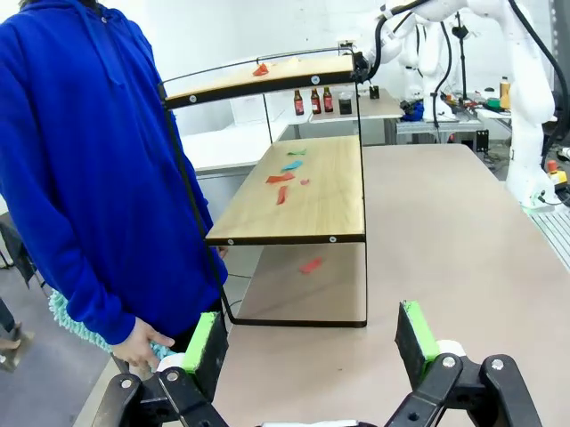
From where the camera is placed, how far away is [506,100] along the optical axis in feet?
5.78

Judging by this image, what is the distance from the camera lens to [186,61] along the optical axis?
2.10m

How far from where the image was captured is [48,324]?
1613 mm

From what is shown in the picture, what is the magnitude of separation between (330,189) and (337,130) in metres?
2.75

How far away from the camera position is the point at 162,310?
605 mm

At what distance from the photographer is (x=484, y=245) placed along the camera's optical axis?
0.54 meters

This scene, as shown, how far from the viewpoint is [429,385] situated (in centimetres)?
8.5

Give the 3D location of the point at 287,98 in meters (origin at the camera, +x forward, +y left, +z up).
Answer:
(2.265, 0.020, 0.884)

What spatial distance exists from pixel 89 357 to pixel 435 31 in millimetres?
2700

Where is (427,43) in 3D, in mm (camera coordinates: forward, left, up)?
(1638, -835, 1065)

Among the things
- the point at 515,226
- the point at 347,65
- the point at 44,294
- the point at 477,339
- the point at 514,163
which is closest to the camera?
the point at 347,65

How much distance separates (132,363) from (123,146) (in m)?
0.42

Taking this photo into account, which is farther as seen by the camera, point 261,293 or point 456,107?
point 456,107

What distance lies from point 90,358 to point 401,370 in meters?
1.67

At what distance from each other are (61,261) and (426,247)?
2.116 feet

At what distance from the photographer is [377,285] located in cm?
51.1

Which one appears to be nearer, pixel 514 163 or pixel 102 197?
pixel 102 197

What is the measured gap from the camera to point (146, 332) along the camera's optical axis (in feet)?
1.83

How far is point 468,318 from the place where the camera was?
1.344 feet

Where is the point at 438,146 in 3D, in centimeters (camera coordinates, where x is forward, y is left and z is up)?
(102.8, -51.7, 25.2)

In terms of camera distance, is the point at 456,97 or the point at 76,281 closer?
the point at 76,281

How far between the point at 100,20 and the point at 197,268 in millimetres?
542

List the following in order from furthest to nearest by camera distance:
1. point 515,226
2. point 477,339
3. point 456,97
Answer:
point 456,97 → point 515,226 → point 477,339
